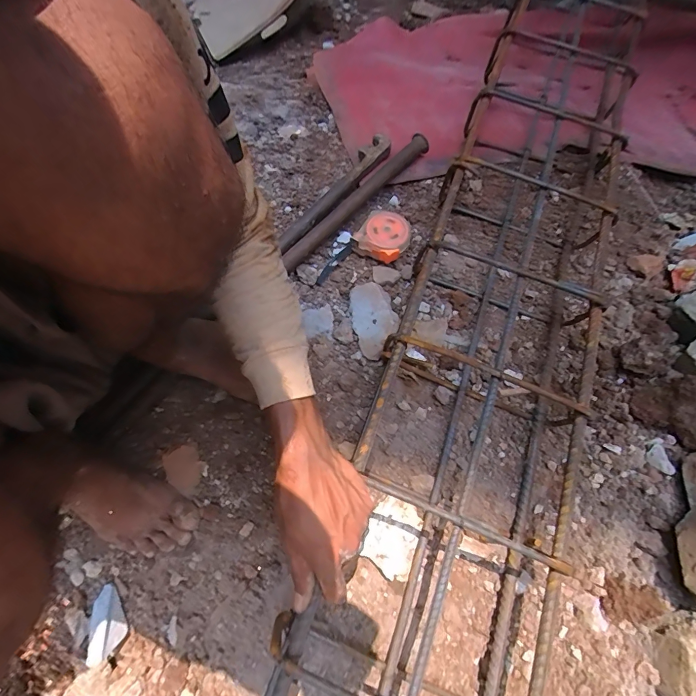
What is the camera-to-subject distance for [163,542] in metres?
0.480

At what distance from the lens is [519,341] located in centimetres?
58.1

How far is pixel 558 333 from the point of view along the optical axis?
1.886ft

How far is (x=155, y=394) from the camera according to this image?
52.9 cm

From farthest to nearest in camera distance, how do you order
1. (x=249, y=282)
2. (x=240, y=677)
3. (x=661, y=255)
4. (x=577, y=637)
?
1. (x=661, y=255)
2. (x=240, y=677)
3. (x=577, y=637)
4. (x=249, y=282)

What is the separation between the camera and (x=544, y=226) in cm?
66.2

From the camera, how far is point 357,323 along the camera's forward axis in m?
0.571

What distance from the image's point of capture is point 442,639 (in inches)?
17.08

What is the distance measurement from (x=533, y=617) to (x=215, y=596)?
38.2 centimetres

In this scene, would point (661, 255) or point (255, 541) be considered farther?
point (661, 255)

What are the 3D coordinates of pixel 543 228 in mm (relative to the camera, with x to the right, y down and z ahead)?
(334, -205, 659)

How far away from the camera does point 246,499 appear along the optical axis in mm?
496

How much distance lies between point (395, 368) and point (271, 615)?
337 mm

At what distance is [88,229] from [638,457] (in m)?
0.627

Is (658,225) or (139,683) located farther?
(658,225)

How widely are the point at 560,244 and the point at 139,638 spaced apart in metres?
0.834

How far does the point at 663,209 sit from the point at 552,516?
70.5 centimetres

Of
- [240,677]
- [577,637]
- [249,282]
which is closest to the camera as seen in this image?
[249,282]

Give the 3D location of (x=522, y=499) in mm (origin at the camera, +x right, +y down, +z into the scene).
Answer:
(215, 186, 474)

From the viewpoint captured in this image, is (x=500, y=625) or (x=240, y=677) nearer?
(x=500, y=625)

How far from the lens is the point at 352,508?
0.349 meters

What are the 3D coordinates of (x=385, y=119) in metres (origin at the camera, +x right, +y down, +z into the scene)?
(0.076, -0.466, 0.784)

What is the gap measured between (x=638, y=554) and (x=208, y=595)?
53.1 centimetres
